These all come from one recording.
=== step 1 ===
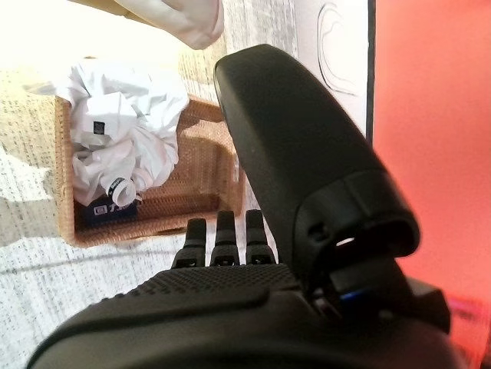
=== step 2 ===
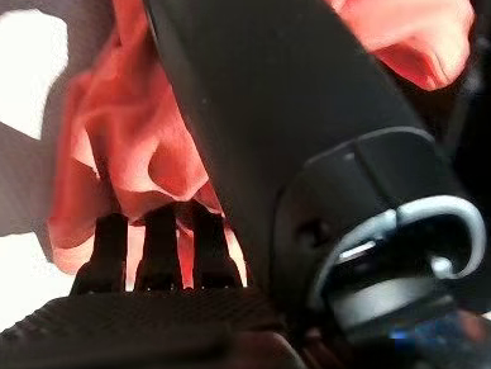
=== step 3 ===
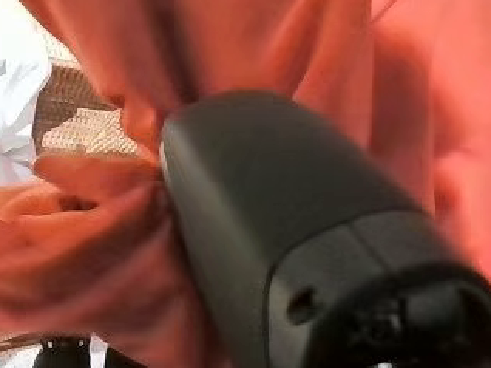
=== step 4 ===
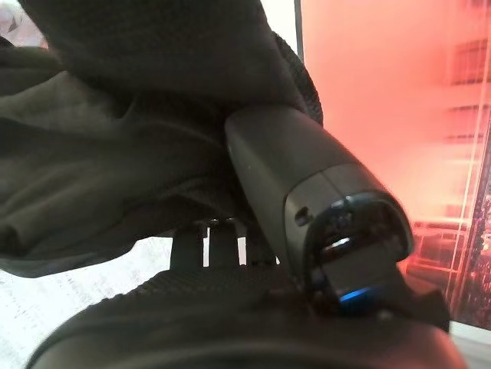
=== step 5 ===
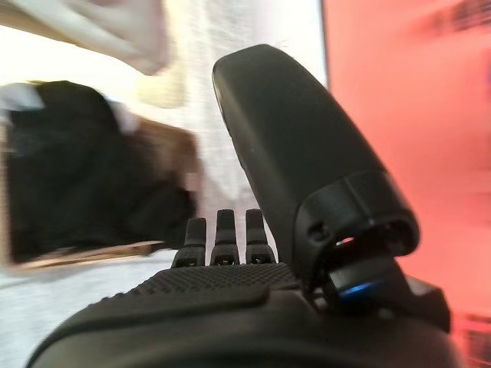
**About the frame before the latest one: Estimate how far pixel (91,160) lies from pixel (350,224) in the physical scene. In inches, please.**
3.9 inches

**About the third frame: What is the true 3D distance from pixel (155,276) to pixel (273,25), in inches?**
2.2 inches

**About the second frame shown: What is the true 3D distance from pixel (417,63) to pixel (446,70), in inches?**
0.3 inches

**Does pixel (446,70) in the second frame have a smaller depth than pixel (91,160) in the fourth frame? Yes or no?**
No

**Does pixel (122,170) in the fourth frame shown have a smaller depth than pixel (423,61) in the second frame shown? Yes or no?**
Yes

